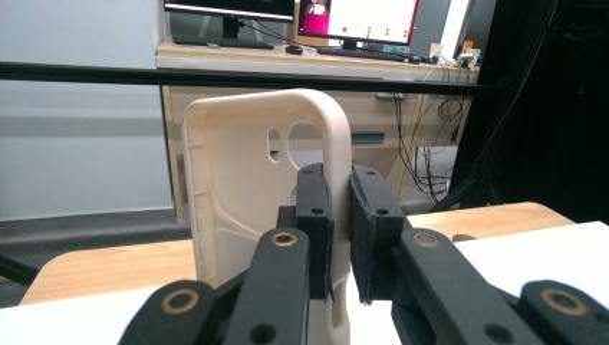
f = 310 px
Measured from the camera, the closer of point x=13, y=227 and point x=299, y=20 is point x=13, y=227.
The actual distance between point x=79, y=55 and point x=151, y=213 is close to 0.68 m.
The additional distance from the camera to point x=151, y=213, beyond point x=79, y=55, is 0.34 m.
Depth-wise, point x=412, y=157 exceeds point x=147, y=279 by 1.35 m.
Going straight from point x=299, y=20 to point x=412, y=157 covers 0.94 m.
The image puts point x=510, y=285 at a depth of 0.36 m.
